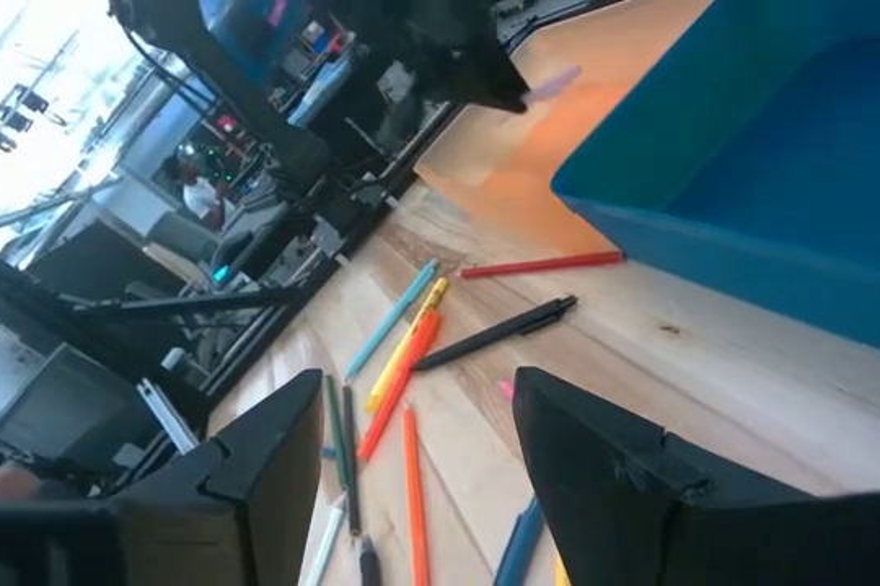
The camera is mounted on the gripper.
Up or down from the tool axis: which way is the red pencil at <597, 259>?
Down
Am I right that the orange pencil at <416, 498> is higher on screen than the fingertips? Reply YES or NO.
NO
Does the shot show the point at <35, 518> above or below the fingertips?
Below
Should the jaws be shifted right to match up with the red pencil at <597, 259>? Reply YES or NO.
YES
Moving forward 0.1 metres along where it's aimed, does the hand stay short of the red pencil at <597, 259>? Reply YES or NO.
YES
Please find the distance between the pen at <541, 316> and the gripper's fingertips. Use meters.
0.256 metres
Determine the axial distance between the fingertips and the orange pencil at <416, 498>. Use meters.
0.167 metres
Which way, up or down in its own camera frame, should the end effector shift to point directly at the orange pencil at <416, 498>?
Down
